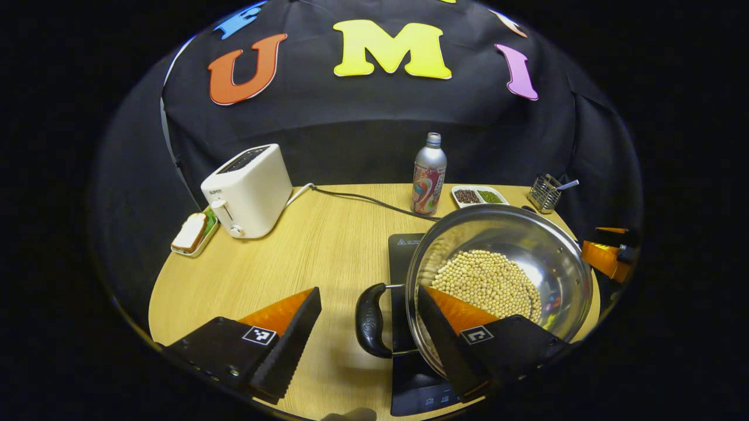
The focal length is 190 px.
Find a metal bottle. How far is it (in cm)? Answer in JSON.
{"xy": [428, 174], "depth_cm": 31.9}
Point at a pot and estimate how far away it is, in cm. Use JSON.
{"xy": [500, 280], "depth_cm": 18.1}
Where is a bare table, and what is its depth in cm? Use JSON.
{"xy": [263, 275], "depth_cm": 27.4}
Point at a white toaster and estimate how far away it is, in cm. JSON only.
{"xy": [248, 190], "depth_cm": 29.1}
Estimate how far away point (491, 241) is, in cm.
22.0
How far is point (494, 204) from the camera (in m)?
0.209
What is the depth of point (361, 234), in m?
0.353
